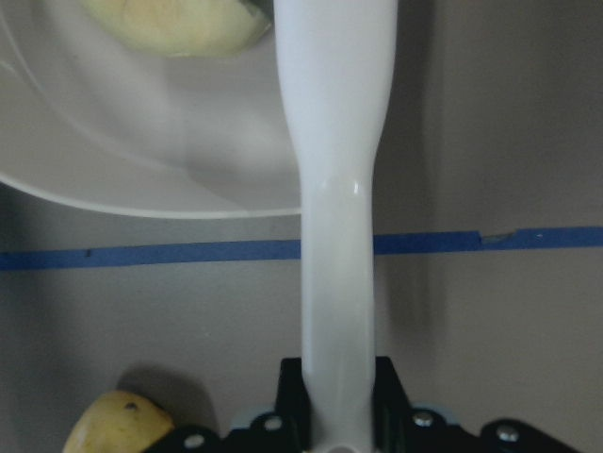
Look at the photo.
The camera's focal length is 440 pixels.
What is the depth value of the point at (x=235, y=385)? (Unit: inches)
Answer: 9.3in
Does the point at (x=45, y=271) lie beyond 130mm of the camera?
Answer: Yes
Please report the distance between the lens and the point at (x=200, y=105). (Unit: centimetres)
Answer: 18.6cm
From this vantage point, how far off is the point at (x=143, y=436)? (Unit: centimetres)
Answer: 21.8cm
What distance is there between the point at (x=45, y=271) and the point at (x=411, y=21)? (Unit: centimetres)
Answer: 21.6cm
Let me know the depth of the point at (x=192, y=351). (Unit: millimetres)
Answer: 232mm
